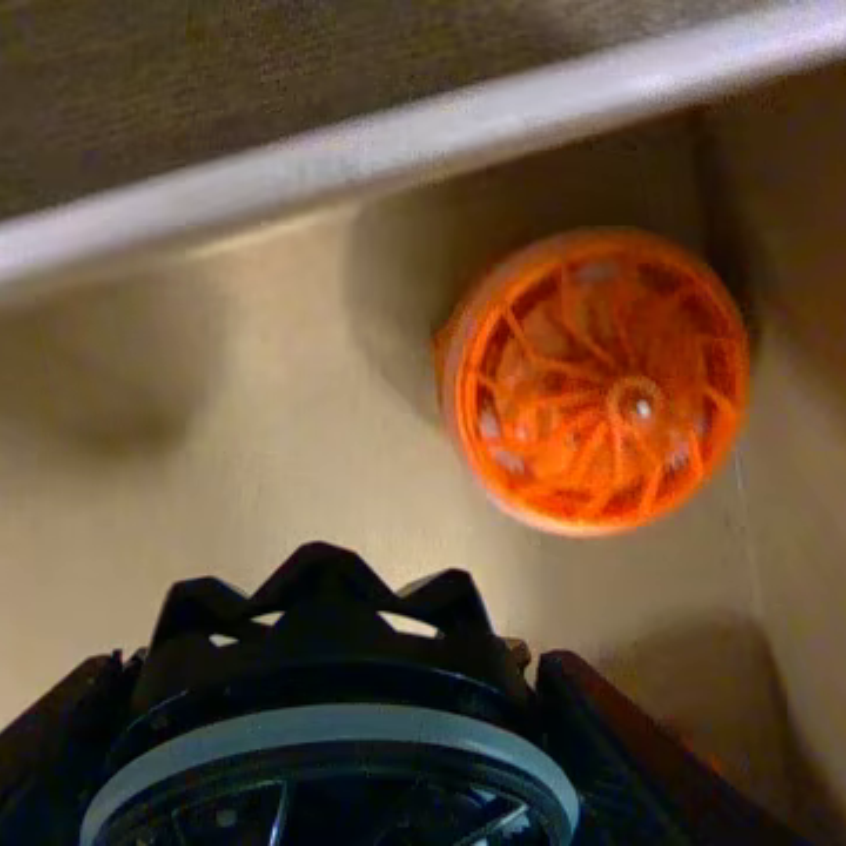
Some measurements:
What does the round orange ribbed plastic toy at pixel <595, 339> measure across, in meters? 0.051 meters.
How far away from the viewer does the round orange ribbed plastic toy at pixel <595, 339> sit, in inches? 4.9 inches.
